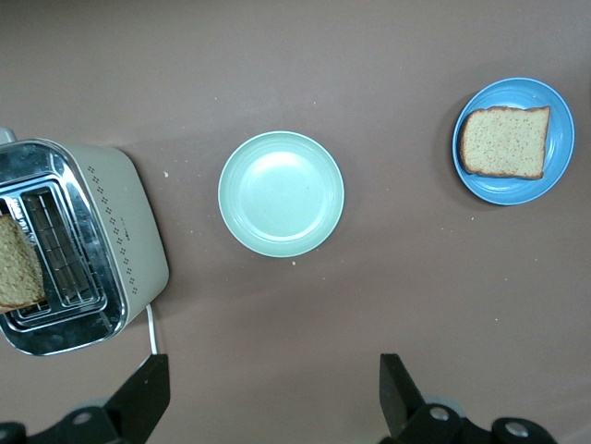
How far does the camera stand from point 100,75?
0.549 m

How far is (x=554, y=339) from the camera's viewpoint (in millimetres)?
642

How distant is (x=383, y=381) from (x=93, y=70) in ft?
2.017

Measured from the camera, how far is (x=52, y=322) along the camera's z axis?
420 millimetres

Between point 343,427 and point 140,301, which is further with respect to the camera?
point 343,427

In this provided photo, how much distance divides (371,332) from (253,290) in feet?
0.722

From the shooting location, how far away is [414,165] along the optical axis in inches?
23.06

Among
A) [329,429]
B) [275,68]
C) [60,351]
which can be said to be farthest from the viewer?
[329,429]

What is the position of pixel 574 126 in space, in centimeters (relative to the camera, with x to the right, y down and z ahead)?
(45.4, -16.3, 58.2)

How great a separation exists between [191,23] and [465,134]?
45.6 centimetres

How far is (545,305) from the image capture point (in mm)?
631

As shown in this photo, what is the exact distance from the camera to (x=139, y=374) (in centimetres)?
13.1

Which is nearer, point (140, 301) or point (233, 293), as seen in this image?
point (140, 301)

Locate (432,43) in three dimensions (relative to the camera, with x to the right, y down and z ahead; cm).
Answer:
(21.0, -28.5, 55.7)

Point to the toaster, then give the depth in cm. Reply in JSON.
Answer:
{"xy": [120, 232], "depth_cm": 45.2}

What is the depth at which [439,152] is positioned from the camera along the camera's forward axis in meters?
0.584

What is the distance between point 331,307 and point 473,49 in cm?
47.6

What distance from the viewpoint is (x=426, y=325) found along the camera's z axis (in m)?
0.630
